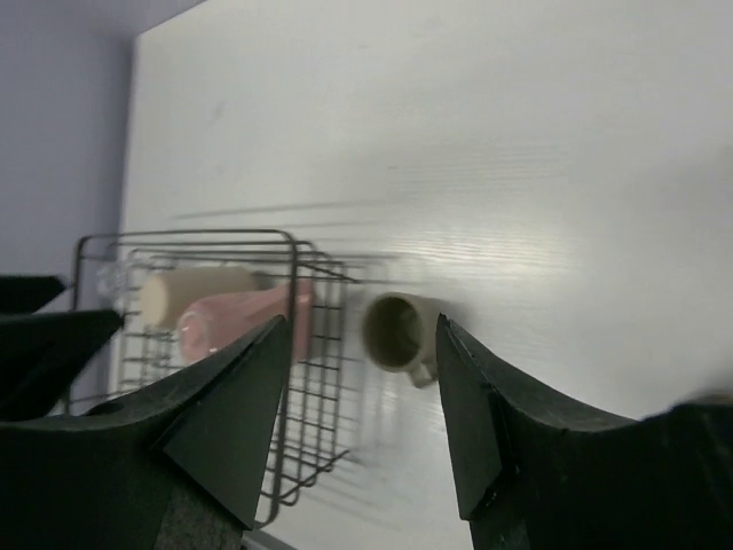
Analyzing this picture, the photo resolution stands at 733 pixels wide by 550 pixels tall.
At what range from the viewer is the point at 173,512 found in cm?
7.0

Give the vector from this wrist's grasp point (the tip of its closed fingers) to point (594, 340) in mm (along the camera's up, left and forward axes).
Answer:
(-33, -169, 185)

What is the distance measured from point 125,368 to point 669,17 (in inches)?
31.95

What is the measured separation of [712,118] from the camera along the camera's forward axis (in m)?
0.301

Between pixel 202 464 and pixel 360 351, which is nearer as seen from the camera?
pixel 202 464

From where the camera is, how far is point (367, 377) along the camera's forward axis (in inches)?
17.71

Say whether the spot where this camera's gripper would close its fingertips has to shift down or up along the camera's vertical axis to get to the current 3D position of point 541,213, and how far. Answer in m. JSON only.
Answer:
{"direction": "up", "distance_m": 0.066}

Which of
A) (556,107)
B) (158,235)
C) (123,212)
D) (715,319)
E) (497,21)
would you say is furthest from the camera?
(123,212)

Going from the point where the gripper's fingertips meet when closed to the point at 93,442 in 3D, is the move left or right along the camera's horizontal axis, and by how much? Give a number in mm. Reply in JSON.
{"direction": "left", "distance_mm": 26}

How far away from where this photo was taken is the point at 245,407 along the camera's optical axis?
0.104m

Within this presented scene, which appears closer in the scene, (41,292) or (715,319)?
(715,319)

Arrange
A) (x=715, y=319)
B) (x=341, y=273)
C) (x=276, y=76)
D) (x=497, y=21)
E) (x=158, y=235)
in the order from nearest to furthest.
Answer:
(x=715, y=319) → (x=497, y=21) → (x=341, y=273) → (x=276, y=76) → (x=158, y=235)

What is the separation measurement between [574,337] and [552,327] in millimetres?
18

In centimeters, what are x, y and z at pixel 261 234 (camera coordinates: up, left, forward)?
(4.7, 14.0, 55.3)

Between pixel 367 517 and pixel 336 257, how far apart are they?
0.864ft

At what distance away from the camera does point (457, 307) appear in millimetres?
399

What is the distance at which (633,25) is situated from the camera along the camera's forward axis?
1.089 ft

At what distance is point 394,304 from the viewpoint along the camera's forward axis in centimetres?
39.9

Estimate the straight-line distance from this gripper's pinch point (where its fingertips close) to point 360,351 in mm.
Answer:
314

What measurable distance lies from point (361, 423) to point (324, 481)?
84 millimetres

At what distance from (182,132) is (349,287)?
39.6 cm

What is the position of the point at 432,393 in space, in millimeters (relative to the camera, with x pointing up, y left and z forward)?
(-110, -52, 407)

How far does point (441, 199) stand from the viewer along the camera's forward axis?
16.34 inches

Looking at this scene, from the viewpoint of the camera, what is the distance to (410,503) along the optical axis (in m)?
0.414

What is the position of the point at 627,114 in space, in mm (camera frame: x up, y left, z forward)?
(118, -187, 331)

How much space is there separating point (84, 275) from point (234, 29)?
0.463 m

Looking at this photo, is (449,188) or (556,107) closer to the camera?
(556,107)
